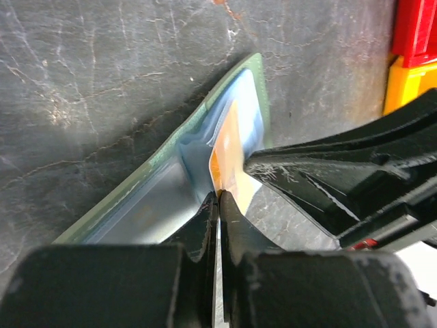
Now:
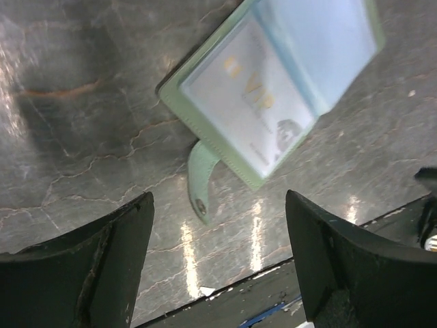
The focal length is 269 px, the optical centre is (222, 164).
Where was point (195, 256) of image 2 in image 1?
out of view
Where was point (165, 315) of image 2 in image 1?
out of view
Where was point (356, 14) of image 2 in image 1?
[256, 144]
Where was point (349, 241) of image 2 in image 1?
on the gripper
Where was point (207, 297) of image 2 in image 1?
out of view
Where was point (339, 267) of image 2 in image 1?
on the gripper
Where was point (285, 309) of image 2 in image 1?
out of view
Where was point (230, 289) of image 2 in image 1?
out of view
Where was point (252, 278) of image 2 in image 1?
out of view
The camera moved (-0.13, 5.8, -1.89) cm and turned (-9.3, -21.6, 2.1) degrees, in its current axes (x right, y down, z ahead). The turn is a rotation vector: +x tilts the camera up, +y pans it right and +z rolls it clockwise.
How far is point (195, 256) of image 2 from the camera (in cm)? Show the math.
Match in image 1: out of view, so can't triangulate
Depth ≈ 20.9 cm
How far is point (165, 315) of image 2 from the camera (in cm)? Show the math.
Match in image 1: out of view, so can't triangulate
Depth ≈ 21.7 cm
